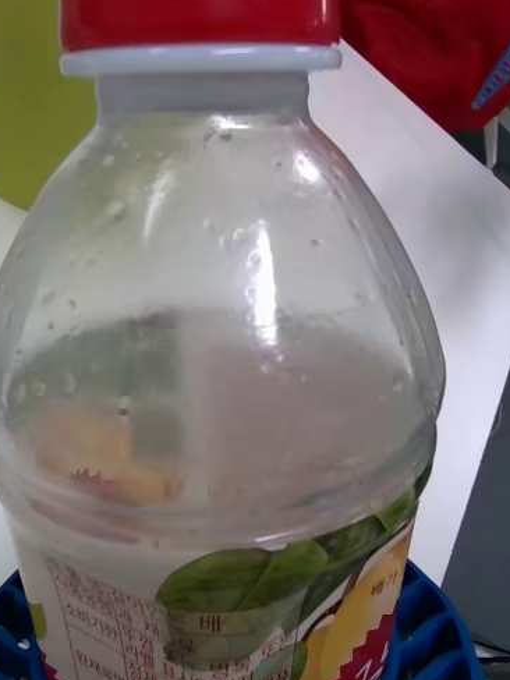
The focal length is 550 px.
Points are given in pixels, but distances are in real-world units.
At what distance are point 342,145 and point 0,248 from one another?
42.8cm

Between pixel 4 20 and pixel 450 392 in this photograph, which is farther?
pixel 450 392

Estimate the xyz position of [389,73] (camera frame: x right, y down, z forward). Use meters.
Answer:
(0.208, -0.415, 0.891)

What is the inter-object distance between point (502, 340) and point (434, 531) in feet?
0.887

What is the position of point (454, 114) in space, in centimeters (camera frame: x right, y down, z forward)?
(32.2, -36.2, 92.5)

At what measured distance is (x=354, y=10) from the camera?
914 mm

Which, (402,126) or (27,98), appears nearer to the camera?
(27,98)

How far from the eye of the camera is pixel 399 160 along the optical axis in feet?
2.352

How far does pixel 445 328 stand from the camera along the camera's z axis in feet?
2.022

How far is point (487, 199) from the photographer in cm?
77.3

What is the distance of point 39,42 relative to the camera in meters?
0.310

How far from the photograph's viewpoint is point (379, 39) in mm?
885

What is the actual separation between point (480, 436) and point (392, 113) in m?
0.448

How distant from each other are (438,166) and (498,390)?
321mm

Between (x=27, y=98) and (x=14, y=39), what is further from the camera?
(x=27, y=98)

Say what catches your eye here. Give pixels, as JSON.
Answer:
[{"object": "small clear plastic bottle", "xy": [211, 485]}]

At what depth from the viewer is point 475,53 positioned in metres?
0.851

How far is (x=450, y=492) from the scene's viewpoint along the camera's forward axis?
0.514m
